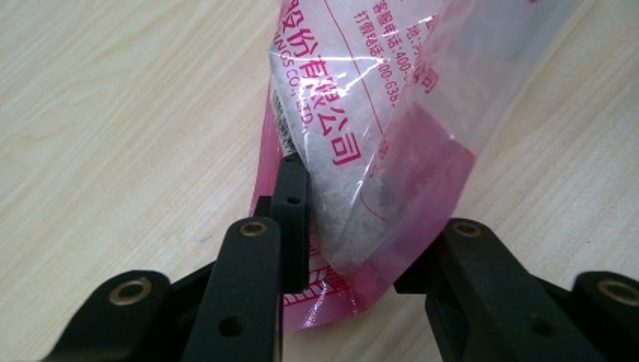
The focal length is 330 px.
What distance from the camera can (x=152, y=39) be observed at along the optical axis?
17.5 centimetres

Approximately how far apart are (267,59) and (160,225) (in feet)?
0.296

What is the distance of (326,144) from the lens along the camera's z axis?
79 millimetres

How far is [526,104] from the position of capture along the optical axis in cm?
12.8

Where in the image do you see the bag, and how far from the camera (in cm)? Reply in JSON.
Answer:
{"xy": [362, 128], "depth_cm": 7.7}

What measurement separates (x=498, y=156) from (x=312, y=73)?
83 mm

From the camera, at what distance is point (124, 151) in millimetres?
154

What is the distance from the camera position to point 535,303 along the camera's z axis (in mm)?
51

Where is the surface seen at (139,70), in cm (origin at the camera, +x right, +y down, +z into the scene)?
(-9.4, -5.8, 16.9)

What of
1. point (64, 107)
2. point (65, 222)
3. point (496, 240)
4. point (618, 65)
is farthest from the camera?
point (64, 107)

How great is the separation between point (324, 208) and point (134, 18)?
0.176m

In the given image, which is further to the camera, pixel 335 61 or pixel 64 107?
pixel 64 107

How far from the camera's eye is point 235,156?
0.469 feet

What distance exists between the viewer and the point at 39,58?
0.186 metres

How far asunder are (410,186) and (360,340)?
71 millimetres

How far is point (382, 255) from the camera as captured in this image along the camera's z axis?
75mm

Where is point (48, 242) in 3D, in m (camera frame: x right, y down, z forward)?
(-0.121, 0.027, 0.145)

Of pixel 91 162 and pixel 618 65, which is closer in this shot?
pixel 618 65
